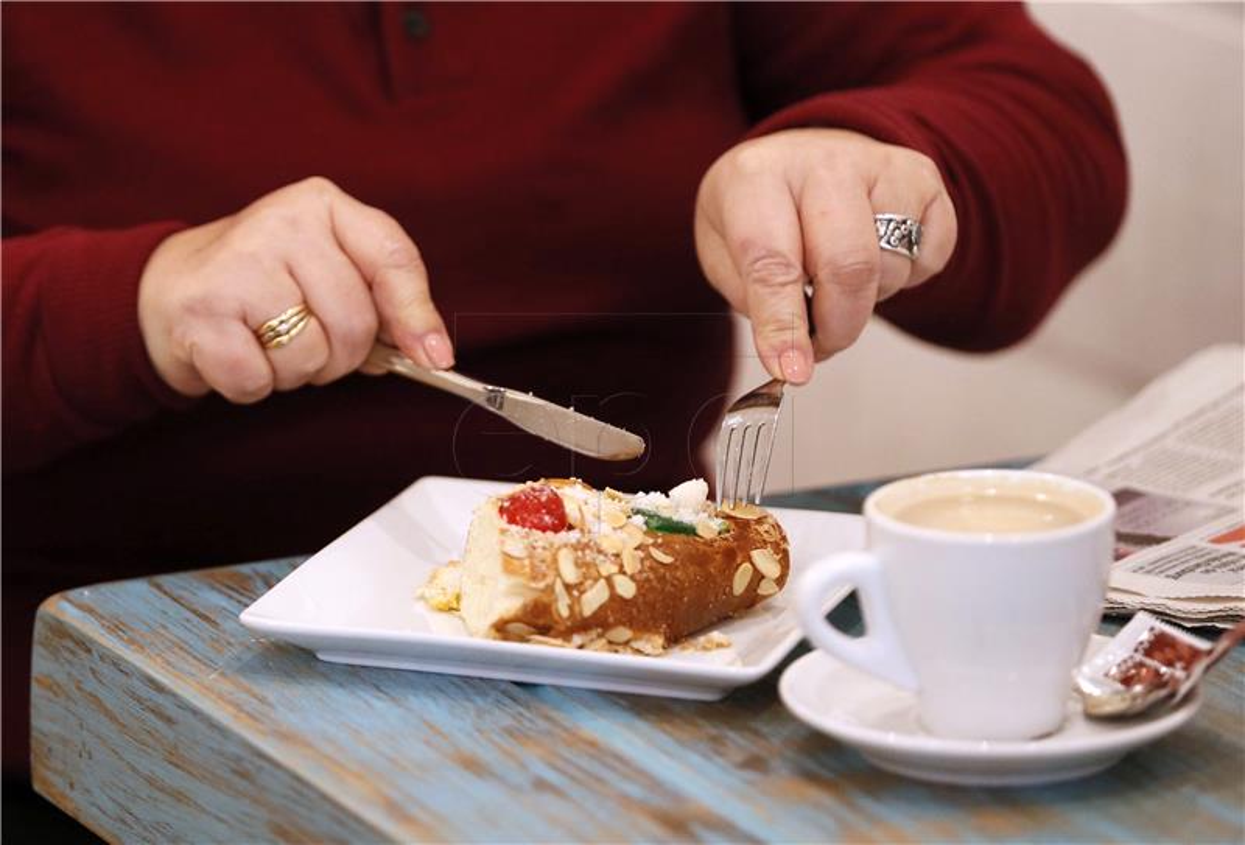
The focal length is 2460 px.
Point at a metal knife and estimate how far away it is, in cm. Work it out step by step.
Location: (520, 410)
Edges: (371, 354), (641, 453)
Apparent size = sqrt((641 - 371)^2 + (453 - 354)^2) = 288 px
True size: about 11.7 cm
Distance from the camera = focal length * true size / apparent size = 2460 * 11.7 / 288 = 99.9 cm
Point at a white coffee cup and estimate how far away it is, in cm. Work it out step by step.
Location: (974, 595)
Edges: (816, 645), (1111, 548)
Apparent size = sqrt((1111 - 816)^2 + (645 - 548)^2) = 311 px
True size: about 10.1 cm
Distance from the camera = focal length * true size / apparent size = 2460 * 10.1 / 311 = 79.9 cm
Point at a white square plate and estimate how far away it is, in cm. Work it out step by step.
Location: (438, 641)
Edges: (246, 609), (830, 604)
Apparent size = sqrt((830 - 246)^2 + (609 - 604)^2) = 584 px
True size: about 21.8 cm
Distance from the camera = focal length * true size / apparent size = 2460 * 21.8 / 584 = 91.8 cm
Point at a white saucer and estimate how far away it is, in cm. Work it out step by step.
Location: (959, 758)
Edges: (788, 708), (1186, 721)
Apparent size = sqrt((1186 - 788)^2 + (721 - 708)^2) = 398 px
True size: about 13.0 cm
Distance from the camera = focal length * true size / apparent size = 2460 * 13.0 / 398 = 80.4 cm
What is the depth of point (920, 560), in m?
0.788
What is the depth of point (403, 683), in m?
0.895
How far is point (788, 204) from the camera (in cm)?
103.5
